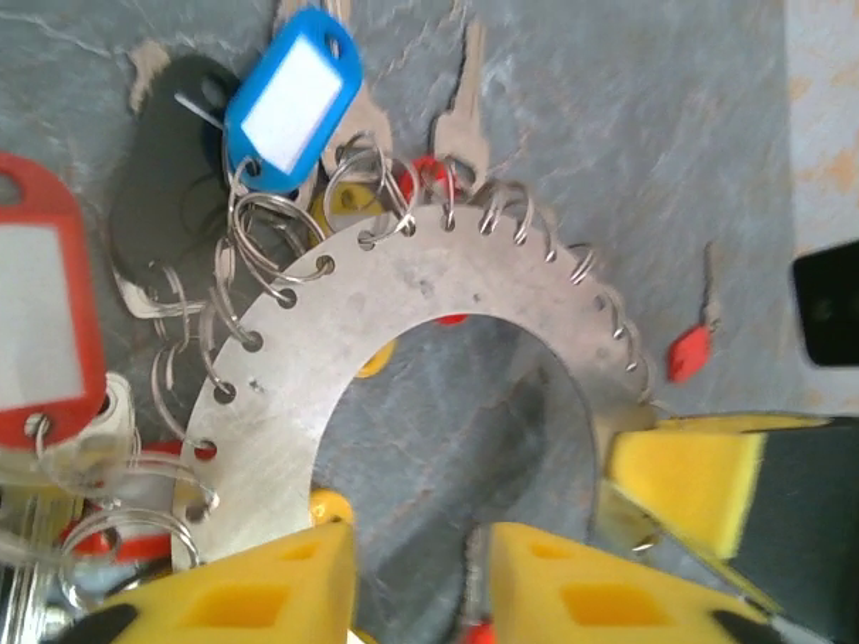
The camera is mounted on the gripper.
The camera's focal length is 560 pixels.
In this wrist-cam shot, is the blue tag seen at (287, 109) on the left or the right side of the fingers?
Left.

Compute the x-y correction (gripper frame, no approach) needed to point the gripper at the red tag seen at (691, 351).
Right: 14.3 centimeters, down: 6.1 centimeters.

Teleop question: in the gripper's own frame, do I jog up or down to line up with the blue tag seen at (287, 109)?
Up.

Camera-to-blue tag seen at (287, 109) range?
About 12.1 centimeters.

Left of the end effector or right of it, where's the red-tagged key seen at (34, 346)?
Left.

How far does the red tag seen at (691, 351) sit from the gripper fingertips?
About 25.1 centimeters.

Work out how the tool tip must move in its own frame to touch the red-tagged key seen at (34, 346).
Left: 6.4 centimeters, up: 3.1 centimeters, forward: 1.2 centimeters.

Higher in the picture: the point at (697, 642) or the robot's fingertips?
The robot's fingertips.

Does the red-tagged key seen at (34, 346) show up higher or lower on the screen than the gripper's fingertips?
Higher.

